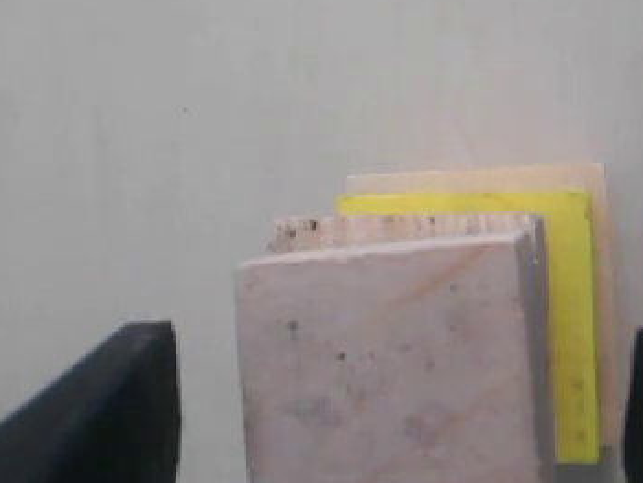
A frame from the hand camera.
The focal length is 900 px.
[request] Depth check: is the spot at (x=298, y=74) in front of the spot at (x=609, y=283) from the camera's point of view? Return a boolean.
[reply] False
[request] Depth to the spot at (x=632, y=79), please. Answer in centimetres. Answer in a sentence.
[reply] From the lens, the spot at (x=632, y=79) is about 32.9 cm away.
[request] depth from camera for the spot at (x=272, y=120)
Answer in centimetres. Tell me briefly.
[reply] The scene depth at the spot at (x=272, y=120) is 37.1 cm.
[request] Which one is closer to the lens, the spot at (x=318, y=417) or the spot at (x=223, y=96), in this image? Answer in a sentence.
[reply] Checking the spot at (x=318, y=417) against the spot at (x=223, y=96), the one with less depth is the spot at (x=318, y=417).
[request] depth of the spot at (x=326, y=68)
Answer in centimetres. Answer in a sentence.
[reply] Seen from the camera, the spot at (x=326, y=68) lies at a depth of 36.4 cm.
